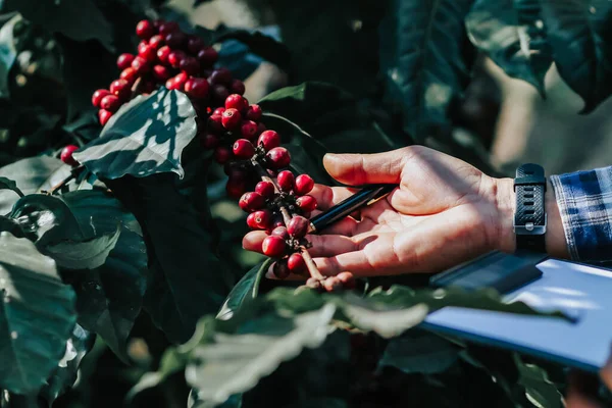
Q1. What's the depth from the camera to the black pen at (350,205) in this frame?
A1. That's 75.7 cm.

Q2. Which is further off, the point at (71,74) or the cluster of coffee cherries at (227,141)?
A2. The more distant is the point at (71,74).

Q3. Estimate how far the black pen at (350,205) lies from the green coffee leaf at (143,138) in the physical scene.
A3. Close to 16.2 cm.

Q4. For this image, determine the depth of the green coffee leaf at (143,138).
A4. About 71.5 cm.

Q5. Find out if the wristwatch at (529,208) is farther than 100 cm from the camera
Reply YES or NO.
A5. NO

